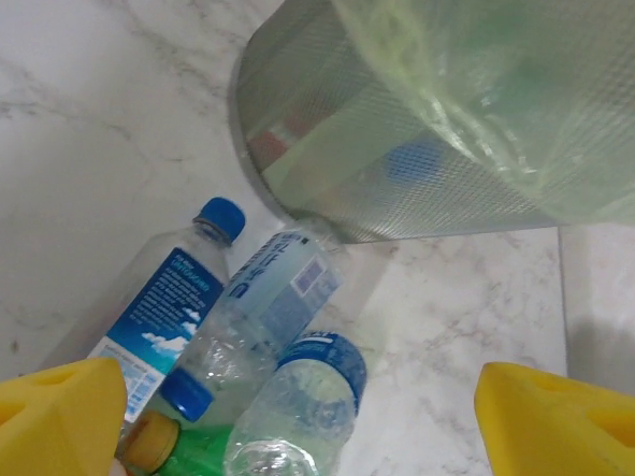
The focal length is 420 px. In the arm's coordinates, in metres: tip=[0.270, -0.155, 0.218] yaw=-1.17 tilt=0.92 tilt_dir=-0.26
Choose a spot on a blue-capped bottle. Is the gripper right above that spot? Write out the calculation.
Blue-capped bottle: at (145, 319)
Going straight down, the gripper lands at: (112, 346)
Offset right in the picture ≈ 0.015 m
Offset up in the picture ≈ 0.013 m
Picture right, in the arm's axes = (cos(yaw), sin(yaw)) = (cos(-1.17), sin(-1.17)) = (0.390, -0.921)
Picture up, in the arm's axes = (-sin(yaw), cos(yaw)) = (0.921, 0.390)
Move = offset right · picture right + offset up · picture up = 0.015 · (0.390, -0.921) + 0.013 · (0.921, 0.390) = (0.018, -0.009) m
Goal = tip + move = (0.270, -0.155) + (0.018, -0.009) = (0.288, -0.164) m
Distance to move = √(0.018² + (-0.009)²) = 0.02012 m
Lined up (within 0.02 m)? 0.02012 ≥ 0.02, so no
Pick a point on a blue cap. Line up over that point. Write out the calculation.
Blue cap: at (219, 212)
Going straight down, the gripper lands at: (112, 346)
Offset right in the picture ≈ 0.064 m
Offset up in the picture ≈ 0.085 m
Picture right, in the arm's axes = (cos(yaw), sin(yaw)) = (cos(-1.17), sin(-1.17)) = (0.390, -0.921)
Picture up, in the arm's axes = (-sin(yaw), cos(yaw)) = (0.921, 0.390)
Move = offset right · picture right + offset up · picture up = 0.064 · (0.390, -0.921) + 0.085 · (0.921, 0.390) = (0.103, -0.026) m
Goal = tip + move = (0.270, -0.155) + (0.103, -0.026) = (0.373, -0.181) m
Distance to move = √(0.103² + (-0.026)²) = 0.106 m
Lined up already (within 0.02 m)? 0.106 ≥ 0.02, so no
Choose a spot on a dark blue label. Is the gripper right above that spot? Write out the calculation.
Dark blue label: at (330, 348)
Going straight down, the gripper lands at: (112, 346)
Offset right in the picture ≈ 0.141 m
Offset up in the picture ≈ -0.004 m
Picture right, in the arm's axes = (cos(yaw), sin(yaw)) = (cos(-1.17), sin(-1.17)) = (0.390, -0.921)
Picture up, in the arm's axes = (-sin(yaw), cos(yaw)) = (0.921, 0.390)
Move = offset right · picture right + offset up · picture up = 0.141 · (0.390, -0.921) + (-0.004) · (0.921, 0.390) = (0.051, -0.131) m
Goal = tip + move = (0.270, -0.155) + (0.051, -0.131) = (0.321, -0.286) m
Distance to move = √(0.051² + (-0.131)²) = 0.141 m
Lined up (within 0.02 m)? 0.141 ≥ 0.02, so no
